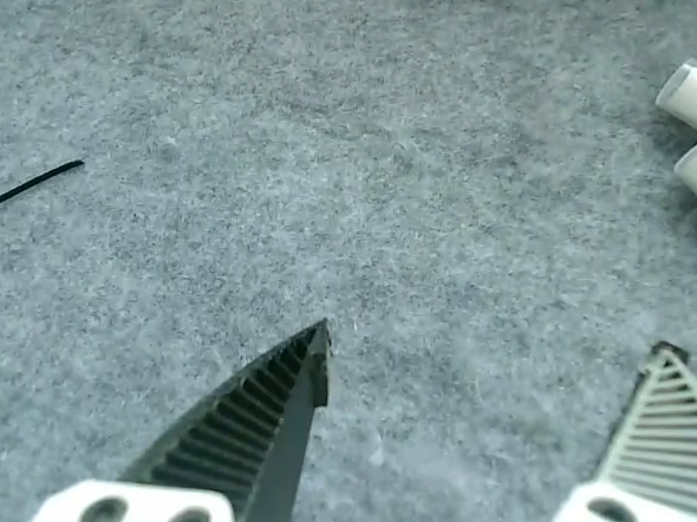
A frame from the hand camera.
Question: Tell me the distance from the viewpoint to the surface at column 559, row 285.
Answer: From the lens, the surface at column 559, row 285 is about 16.6 centimeters away.

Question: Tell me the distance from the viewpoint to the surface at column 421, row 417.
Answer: From the lens, the surface at column 421, row 417 is about 15.4 centimeters away.

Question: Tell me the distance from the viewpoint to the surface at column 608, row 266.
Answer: From the lens, the surface at column 608, row 266 is about 16.7 centimeters away.

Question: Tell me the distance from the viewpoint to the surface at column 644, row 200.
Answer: From the lens, the surface at column 644, row 200 is about 17.5 centimeters away.

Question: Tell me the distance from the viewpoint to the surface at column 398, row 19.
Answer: From the lens, the surface at column 398, row 19 is about 21.9 centimeters away.

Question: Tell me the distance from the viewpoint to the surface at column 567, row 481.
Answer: From the lens, the surface at column 567, row 481 is about 14.4 centimeters away.

